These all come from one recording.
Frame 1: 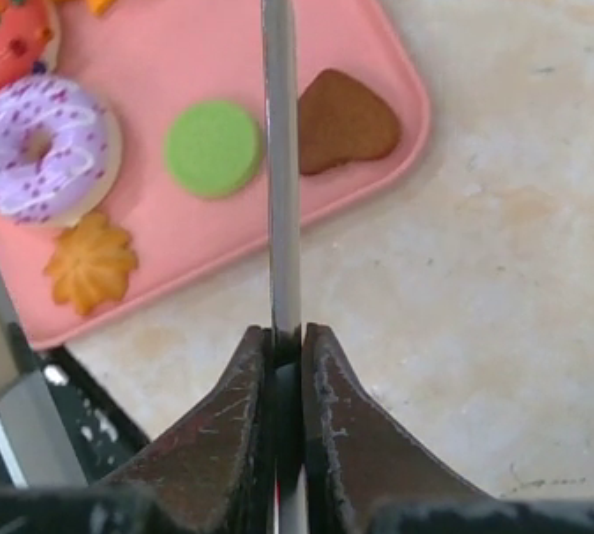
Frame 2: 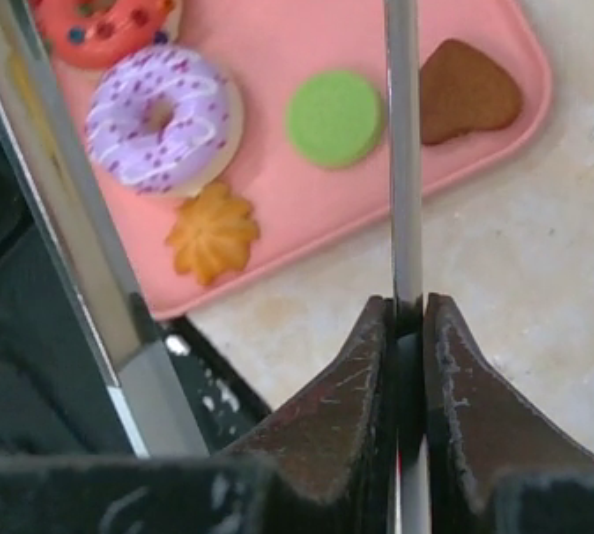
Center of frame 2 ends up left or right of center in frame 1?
left

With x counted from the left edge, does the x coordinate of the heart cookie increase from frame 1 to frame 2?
yes

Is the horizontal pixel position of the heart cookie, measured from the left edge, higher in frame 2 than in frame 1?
yes

